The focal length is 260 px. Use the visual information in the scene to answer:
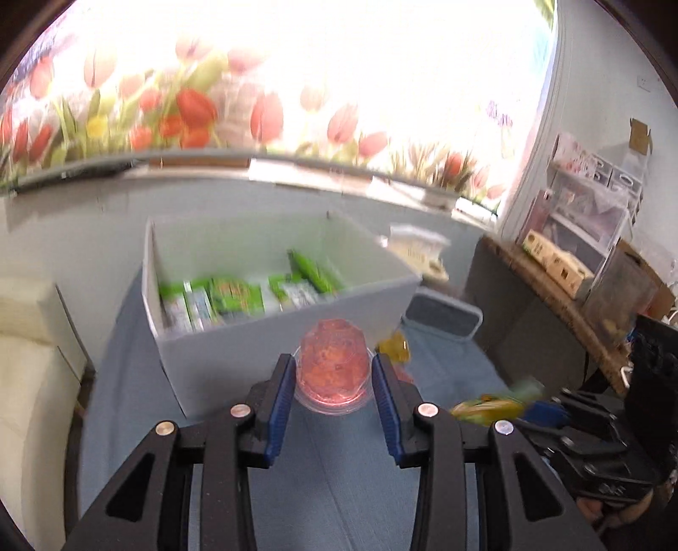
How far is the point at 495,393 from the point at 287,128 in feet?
1.87

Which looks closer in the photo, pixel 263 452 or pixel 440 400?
pixel 263 452

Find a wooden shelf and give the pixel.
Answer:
(563,305)

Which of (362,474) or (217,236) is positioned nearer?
(362,474)

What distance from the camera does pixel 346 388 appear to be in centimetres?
11.1

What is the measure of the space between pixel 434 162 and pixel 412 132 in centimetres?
10.7

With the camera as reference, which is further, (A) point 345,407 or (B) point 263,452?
(A) point 345,407

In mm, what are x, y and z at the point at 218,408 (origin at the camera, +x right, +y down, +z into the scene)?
(-116, 116, 225)

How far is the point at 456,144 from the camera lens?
523mm

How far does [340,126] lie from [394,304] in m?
0.36

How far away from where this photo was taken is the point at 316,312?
0.22 m

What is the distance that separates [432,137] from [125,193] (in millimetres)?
678

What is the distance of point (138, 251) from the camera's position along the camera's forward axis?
449mm

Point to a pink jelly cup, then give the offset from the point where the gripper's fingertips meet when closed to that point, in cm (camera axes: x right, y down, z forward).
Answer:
(333, 368), offset (0.0, -0.2, -2.0)

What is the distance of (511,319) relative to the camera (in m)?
1.12

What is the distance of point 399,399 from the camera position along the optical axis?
86mm

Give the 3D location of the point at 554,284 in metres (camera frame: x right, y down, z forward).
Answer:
(0.613, -0.023, 0.534)

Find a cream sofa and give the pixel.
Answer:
(30, 381)

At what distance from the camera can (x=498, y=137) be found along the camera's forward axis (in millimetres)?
537

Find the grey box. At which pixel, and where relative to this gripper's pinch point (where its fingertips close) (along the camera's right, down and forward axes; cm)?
(276, 334), offset (-4.7, -0.1, 7.7)

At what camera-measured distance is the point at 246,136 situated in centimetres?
38.0
